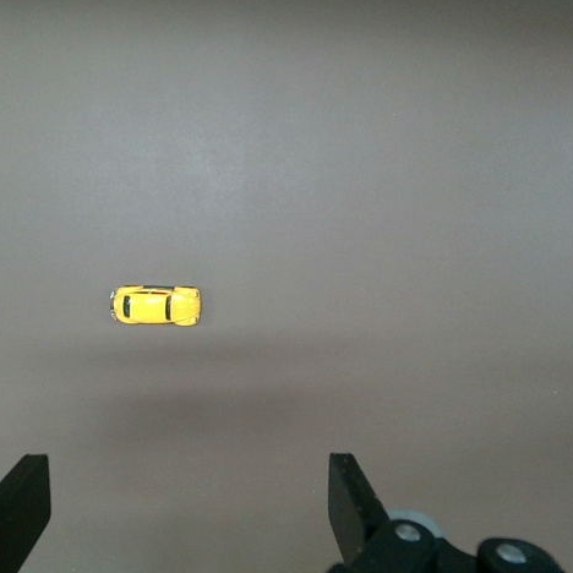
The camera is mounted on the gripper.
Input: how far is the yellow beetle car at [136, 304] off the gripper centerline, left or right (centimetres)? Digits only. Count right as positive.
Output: -9.1
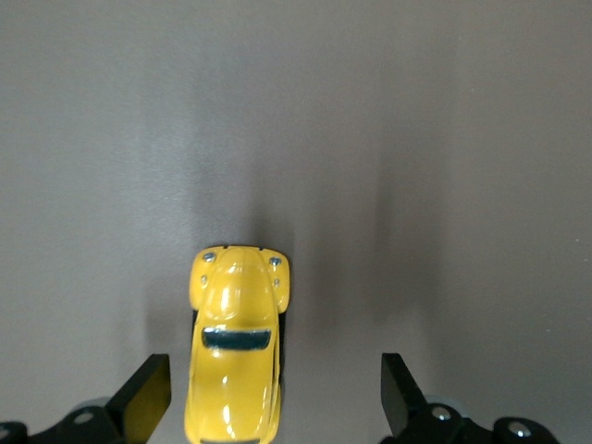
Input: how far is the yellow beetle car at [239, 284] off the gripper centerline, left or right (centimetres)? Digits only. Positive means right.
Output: -1.6
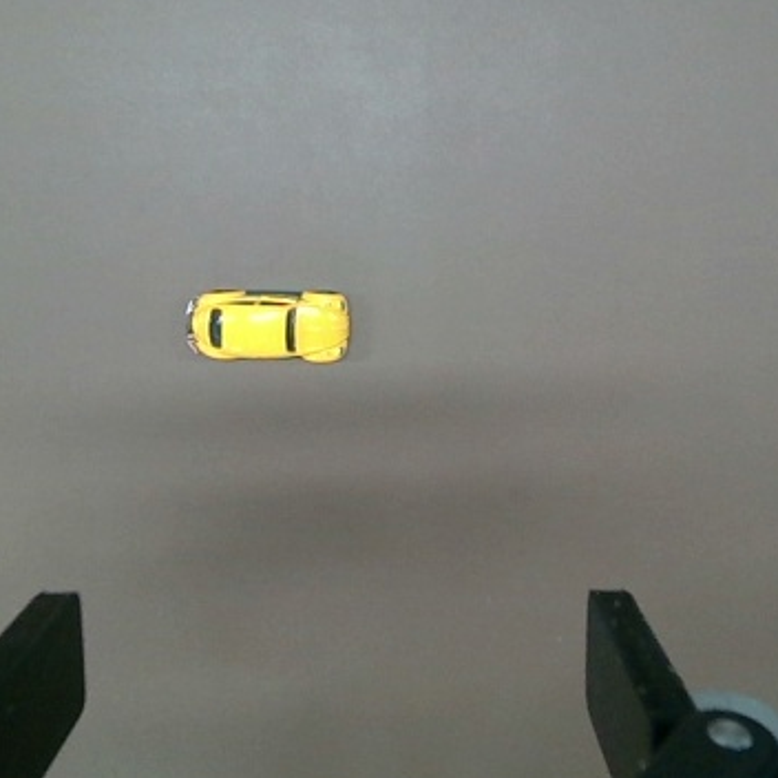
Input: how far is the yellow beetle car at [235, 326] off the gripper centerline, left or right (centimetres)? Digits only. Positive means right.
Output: -9.4
